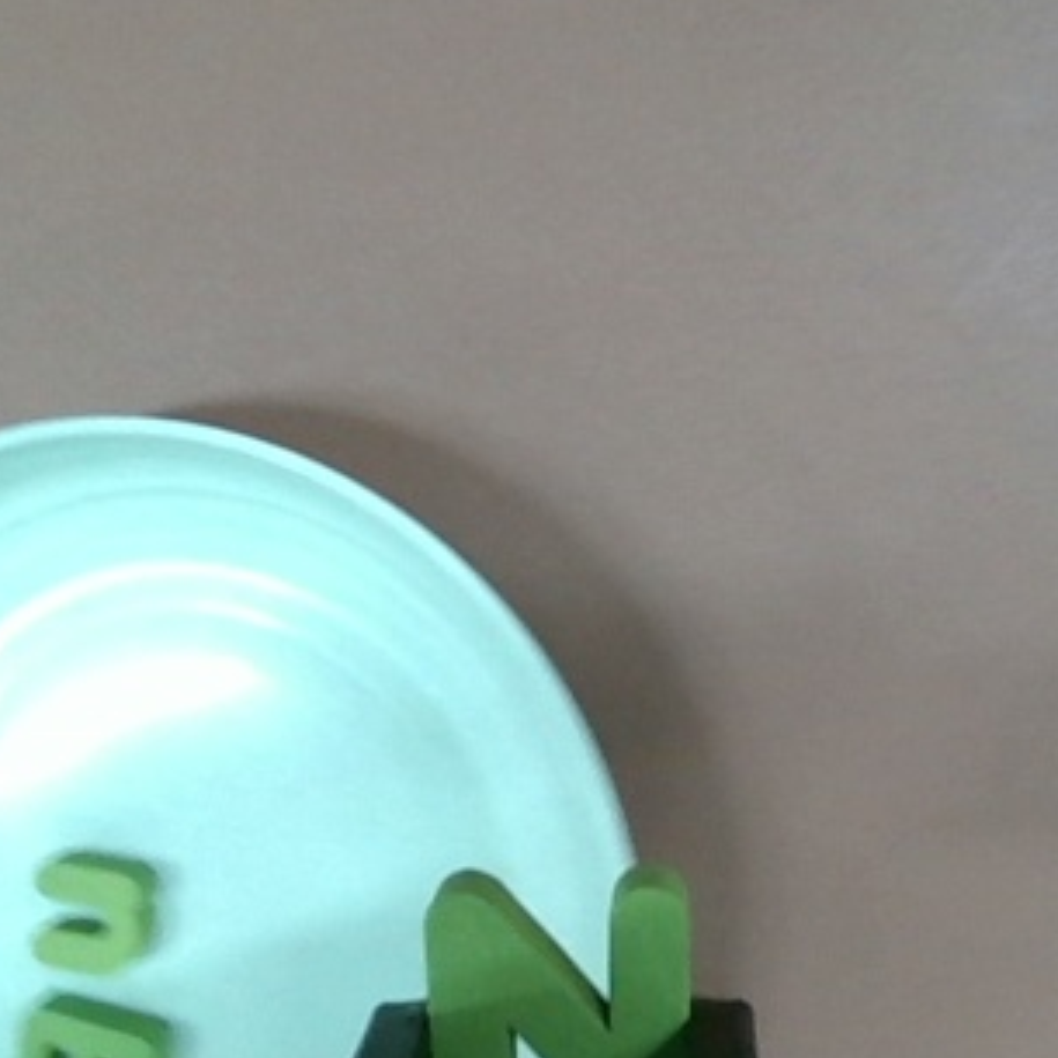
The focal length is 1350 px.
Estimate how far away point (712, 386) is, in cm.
26.0
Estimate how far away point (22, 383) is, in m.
0.281
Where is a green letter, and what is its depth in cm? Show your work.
Pixel: (508, 986)
Edges: (432, 1017), (688, 1011)
Size in the image = √((688 - 432)² + (1017 - 1011)²) = 256 px
True size ≈ 2.8 cm
Distance = focal length · true size / size in the image = 1350 · 2.8 / 256 = 14.8 cm
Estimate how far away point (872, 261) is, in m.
0.253
